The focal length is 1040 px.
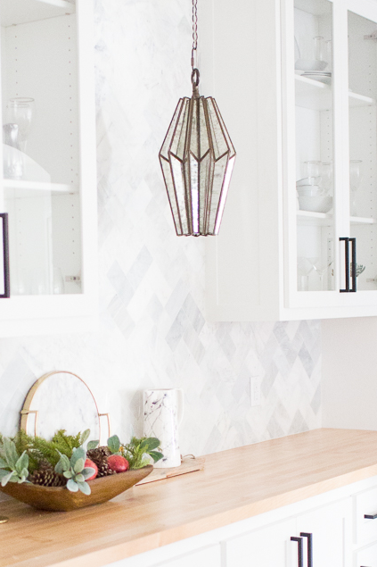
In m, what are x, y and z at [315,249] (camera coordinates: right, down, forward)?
(0.45, -0.12, 3.77)

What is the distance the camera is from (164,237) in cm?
353

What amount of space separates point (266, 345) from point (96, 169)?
1.27 meters

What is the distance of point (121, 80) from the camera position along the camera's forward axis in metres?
3.35

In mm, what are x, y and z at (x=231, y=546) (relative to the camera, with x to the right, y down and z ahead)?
(112, 682, 2661)

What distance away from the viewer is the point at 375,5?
4.15m

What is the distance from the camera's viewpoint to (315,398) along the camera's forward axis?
4.43 meters

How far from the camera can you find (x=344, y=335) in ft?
14.4

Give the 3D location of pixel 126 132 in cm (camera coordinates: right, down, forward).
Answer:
(-20, -48, 337)

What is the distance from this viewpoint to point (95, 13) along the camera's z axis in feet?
10.6

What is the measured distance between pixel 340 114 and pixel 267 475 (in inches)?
56.4

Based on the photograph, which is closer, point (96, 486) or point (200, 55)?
point (96, 486)

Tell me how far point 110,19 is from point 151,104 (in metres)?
0.32

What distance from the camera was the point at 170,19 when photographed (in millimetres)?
3608

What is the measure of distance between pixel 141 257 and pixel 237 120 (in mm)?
620

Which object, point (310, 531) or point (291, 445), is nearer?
point (310, 531)

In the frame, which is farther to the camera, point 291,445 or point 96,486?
point 291,445

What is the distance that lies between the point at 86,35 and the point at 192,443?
1.55m

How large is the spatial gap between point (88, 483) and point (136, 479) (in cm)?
18

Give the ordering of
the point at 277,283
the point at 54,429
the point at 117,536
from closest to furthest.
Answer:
the point at 117,536 < the point at 54,429 < the point at 277,283

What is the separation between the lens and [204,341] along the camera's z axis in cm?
372

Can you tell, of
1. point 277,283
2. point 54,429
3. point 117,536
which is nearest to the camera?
point 117,536

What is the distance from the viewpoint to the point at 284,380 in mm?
4214
